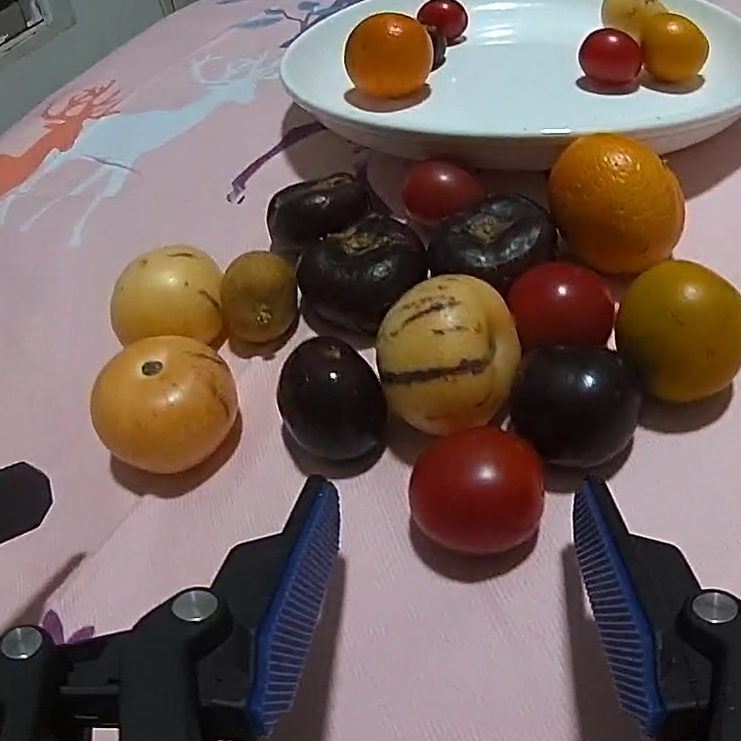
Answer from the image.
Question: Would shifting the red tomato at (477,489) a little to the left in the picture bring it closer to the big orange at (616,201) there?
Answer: no

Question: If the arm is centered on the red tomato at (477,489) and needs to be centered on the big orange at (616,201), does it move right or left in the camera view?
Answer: right

